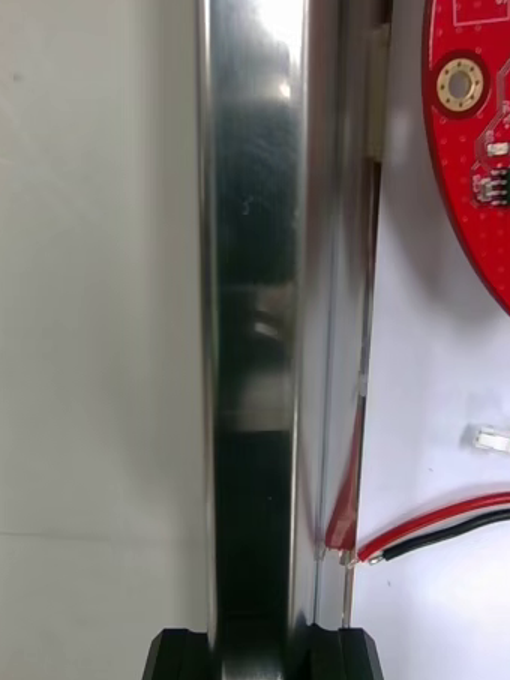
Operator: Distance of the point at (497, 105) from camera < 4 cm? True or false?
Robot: false
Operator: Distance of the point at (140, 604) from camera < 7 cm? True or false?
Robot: false
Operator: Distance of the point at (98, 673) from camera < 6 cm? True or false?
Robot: false
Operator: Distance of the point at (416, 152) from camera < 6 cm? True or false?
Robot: false
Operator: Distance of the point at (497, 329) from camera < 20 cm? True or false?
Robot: true
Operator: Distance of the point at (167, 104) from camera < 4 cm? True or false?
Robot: false
